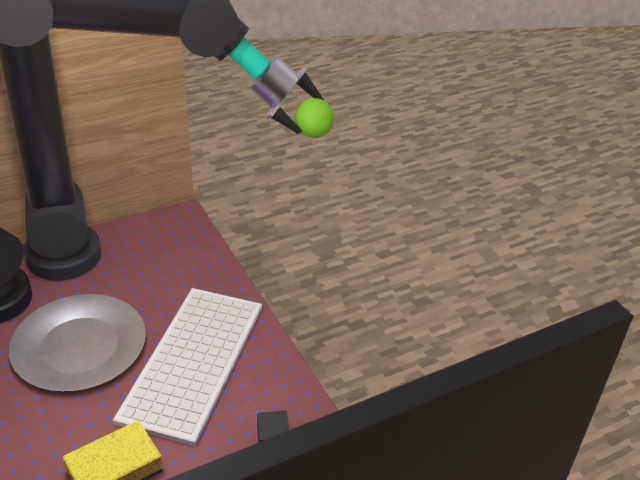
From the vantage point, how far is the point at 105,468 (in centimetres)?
108.3

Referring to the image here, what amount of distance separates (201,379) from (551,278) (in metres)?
1.951

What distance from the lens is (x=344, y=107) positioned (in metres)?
3.782

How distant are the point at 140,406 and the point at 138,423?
51 mm

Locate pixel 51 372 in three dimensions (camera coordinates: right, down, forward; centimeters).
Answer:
(-42.0, 20.7, 124.7)

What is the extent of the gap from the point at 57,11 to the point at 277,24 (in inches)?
126.91

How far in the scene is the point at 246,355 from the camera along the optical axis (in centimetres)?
130.1

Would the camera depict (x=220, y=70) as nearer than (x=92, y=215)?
No

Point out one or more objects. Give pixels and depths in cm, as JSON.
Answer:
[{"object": "plate", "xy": [77, 342], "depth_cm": 130.2}, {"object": "keyboard", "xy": [190, 367], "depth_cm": 125.4}]

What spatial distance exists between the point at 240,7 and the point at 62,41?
2961mm

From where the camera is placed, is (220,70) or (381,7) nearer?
(220,70)

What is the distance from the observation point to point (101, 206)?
1587 millimetres

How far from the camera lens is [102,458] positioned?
3.592 feet

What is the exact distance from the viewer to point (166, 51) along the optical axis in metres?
1.456

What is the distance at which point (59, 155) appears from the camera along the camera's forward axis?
1.301m

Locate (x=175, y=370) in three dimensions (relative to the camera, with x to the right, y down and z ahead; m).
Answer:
(-0.226, 0.205, 1.248)

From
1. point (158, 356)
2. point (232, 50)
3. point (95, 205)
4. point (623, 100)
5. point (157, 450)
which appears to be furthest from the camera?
point (623, 100)

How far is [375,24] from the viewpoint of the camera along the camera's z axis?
437.4 cm
